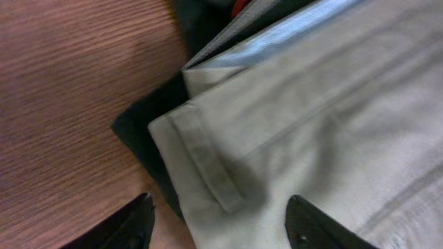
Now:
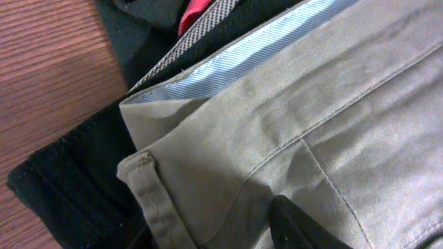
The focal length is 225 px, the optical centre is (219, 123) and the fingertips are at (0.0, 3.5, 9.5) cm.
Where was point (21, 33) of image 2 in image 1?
[109, 9]
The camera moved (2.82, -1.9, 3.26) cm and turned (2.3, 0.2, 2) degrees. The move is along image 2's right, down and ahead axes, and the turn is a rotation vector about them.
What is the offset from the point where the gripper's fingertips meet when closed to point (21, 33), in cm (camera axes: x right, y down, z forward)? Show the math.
Match in image 1: (109, 9)
Lens distortion: small
Without the rotation = (109, 9) rotated by (-2.3, -0.2, -2) degrees = (106, 24)
Shift in x = 106 - 21 = 85 px
Pixels from centre = 106 - 219 = -113 px
Depth = (focal length · move right - pixels from centre · move ahead) / shift = (225 · 2.82 - (-113) · 3.26) / 85 = (634.5 - (-368.38)) / 85 = 1002.88 / 85 = 11.8 cm
Right of the camera = (x - centre x) · depth / focal length = (21 - 219) · 11.8 / 225 = -10.4 cm
Down from the camera = (y - centre y) · depth / focal length = (33 - 123) · 11.8 / 225 = -4.7 cm
Offset = (right, down, depth) - fingertips = (-10.4, -4.7, 11.8) - (0.0, 3.5, 9.5) = (-10.4, -8.2, 2.3) cm
Is that point where the fingertips would close? no
